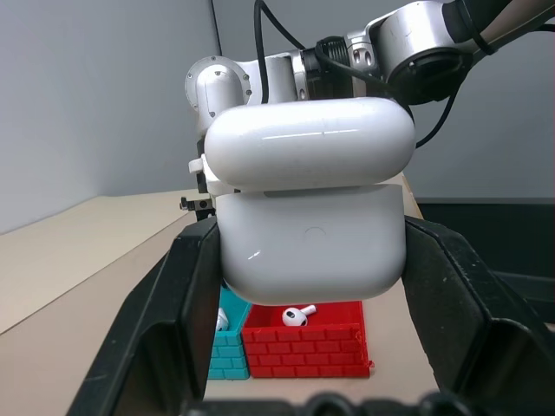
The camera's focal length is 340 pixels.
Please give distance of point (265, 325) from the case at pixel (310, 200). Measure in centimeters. Estimated: 17.9 centimeters.
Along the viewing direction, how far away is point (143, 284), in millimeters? It's 66 millimeters away.
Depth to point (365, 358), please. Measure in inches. The camera is 7.7 inches from point (365, 358).
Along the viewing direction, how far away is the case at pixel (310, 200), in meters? The depth is 0.087 meters.
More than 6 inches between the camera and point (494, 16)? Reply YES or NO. YES
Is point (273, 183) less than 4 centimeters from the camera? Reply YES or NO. NO
